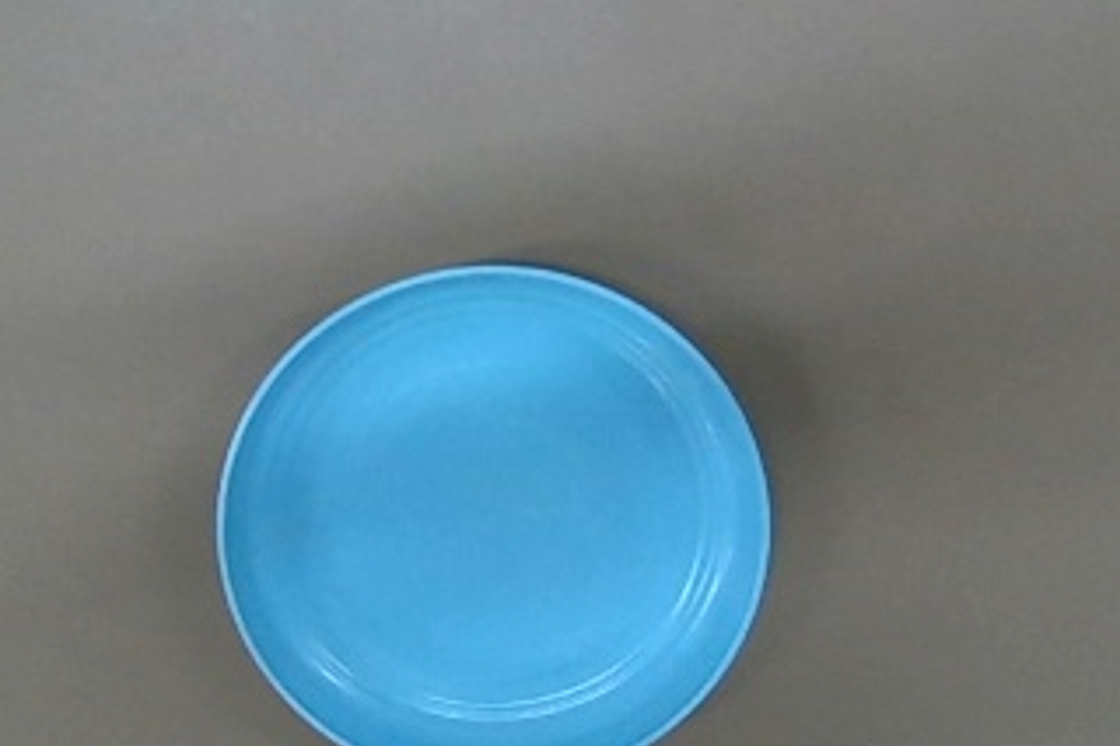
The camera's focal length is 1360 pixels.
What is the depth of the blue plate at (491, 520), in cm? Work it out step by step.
True span ≈ 19.7 cm
Edges: (218, 527), (768, 527)
Span in pixels = 768 − 218 = 550 px
Depth = focal length × true span / span in pixels = 1360 × 19.7 / 550 = 48.7 cm
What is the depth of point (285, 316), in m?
0.498
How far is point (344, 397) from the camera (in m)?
0.494
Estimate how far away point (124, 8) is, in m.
0.479
